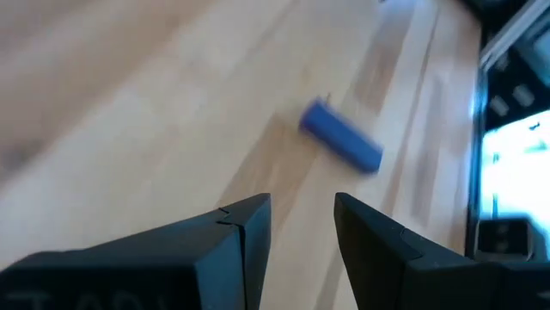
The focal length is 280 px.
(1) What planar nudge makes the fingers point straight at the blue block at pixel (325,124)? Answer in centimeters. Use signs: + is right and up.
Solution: [+2.6, +0.6]
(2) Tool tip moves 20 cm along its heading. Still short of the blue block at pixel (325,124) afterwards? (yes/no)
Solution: no
